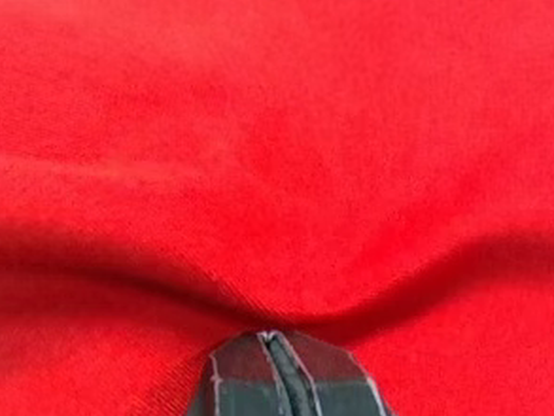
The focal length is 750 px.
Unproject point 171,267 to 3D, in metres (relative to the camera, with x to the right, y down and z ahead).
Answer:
(-0.014, 0.008, 0.094)

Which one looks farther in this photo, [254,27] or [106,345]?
[254,27]

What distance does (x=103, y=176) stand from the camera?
0.331 feet

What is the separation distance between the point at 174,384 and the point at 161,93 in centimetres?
4.9

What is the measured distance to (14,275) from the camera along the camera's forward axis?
9.4 cm

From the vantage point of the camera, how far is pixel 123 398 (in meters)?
0.089

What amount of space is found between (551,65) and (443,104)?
0.020 metres

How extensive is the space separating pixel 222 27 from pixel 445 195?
51 millimetres

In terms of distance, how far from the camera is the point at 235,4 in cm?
13.9

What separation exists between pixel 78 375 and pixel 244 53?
0.063 metres

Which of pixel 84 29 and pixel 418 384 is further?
pixel 84 29

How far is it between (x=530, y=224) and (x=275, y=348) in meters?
0.041

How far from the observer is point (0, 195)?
9.5 cm

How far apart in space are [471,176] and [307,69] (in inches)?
1.31

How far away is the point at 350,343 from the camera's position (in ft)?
0.317

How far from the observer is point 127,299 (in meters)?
0.095

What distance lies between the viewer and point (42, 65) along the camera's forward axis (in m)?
0.120

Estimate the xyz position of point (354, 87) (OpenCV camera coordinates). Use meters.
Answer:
(0.012, -0.019, 0.124)

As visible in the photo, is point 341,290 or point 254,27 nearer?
point 341,290

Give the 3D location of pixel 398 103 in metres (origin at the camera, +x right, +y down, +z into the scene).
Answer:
(0.019, -0.016, 0.122)

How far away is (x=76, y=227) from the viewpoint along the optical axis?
9.4cm
